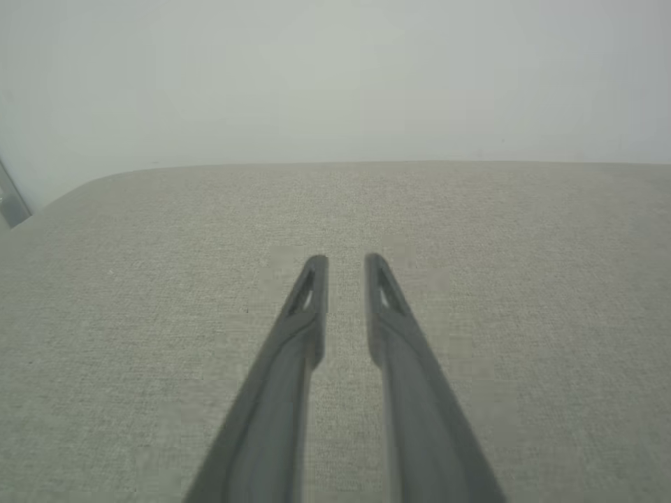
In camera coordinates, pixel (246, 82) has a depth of 60.0 centimeters.
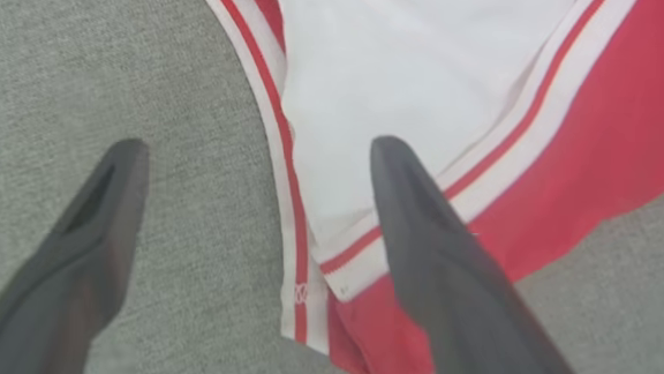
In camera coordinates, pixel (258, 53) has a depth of 19.4 centimeters.
